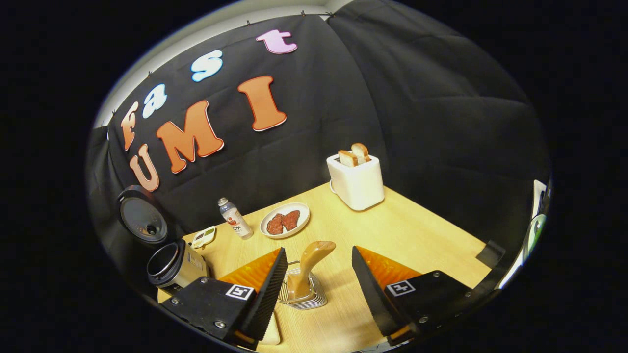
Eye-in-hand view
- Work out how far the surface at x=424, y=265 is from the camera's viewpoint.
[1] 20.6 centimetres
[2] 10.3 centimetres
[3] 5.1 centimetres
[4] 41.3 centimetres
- 1
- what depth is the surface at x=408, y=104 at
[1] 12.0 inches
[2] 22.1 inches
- 2
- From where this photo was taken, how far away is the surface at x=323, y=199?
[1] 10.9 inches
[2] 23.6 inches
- 2
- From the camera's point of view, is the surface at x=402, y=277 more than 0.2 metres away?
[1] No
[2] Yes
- 1
